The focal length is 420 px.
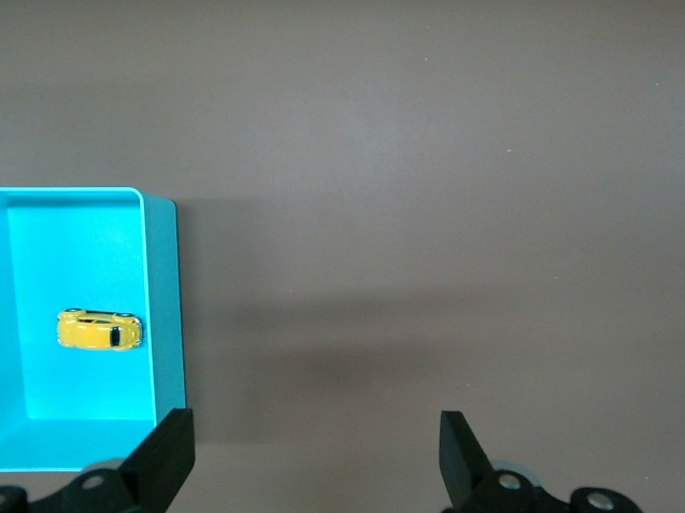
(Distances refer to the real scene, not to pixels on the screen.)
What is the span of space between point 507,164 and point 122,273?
1.697ft

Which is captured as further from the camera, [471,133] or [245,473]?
[245,473]

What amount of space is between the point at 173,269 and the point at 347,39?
356mm

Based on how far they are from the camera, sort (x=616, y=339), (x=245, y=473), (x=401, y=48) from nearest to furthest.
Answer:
(x=401, y=48)
(x=616, y=339)
(x=245, y=473)

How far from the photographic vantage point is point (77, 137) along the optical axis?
1.741 feet

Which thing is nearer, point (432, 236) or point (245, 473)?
point (432, 236)

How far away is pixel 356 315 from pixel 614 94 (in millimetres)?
423

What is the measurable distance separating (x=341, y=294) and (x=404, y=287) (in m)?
0.083

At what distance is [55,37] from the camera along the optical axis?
0.517m

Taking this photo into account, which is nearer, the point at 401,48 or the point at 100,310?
the point at 401,48

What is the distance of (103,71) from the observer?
0.521 metres

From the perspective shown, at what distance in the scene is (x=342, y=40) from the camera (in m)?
0.509

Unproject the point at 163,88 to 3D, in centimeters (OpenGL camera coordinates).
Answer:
(-22.3, 21.0, -52.1)

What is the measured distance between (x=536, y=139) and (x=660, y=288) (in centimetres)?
25.6

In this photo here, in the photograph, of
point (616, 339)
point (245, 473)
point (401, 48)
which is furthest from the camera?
point (245, 473)

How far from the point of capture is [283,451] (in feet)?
1.884

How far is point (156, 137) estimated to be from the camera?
528mm

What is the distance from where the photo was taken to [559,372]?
21.69 inches

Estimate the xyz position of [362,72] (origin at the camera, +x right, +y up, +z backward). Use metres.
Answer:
(0.025, 0.226, -0.512)

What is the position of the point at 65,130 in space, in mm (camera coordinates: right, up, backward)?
(-354, 160, -530)

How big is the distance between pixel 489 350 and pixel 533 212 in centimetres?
18.8

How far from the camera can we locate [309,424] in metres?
0.569

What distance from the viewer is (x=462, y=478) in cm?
11.9
